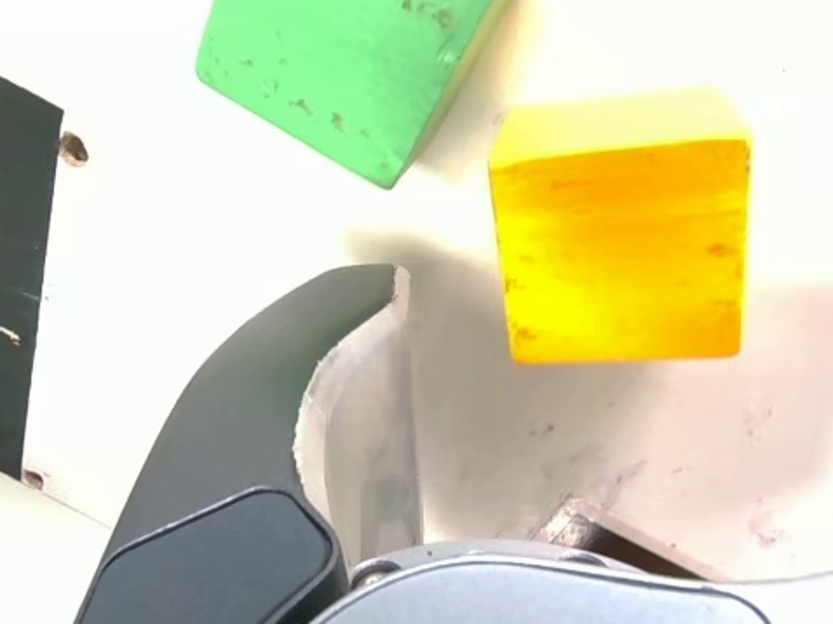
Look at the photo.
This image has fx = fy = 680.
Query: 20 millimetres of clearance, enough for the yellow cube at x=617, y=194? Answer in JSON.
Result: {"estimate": false}
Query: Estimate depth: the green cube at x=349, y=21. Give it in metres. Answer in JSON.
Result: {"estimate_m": 0.106}
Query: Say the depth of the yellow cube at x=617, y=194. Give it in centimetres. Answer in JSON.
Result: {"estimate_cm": 10.9}
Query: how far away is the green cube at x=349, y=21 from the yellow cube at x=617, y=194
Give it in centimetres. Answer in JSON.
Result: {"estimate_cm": 5.1}
